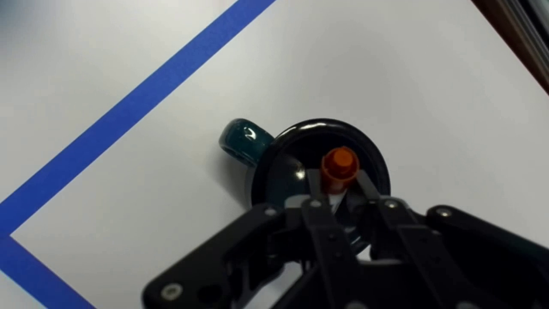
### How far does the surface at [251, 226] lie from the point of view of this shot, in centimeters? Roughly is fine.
11

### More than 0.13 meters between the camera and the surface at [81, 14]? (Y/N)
Y.

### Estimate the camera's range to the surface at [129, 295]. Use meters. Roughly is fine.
0.28

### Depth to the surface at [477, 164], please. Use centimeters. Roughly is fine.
35

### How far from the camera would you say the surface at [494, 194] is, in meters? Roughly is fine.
0.35

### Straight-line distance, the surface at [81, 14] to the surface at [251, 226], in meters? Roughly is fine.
0.28

